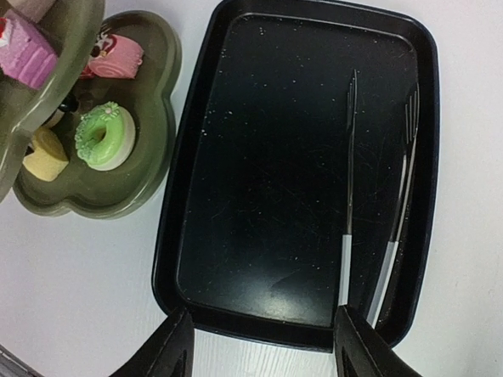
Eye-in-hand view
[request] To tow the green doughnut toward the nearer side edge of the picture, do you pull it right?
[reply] No.
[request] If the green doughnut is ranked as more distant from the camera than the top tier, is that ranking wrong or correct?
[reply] Correct.
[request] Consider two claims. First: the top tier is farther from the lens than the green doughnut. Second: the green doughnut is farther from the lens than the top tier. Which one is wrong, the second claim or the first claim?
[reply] The first claim.
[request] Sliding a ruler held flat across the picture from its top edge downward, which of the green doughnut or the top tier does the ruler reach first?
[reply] The top tier.
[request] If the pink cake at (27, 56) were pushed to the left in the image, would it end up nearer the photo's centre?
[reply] No.
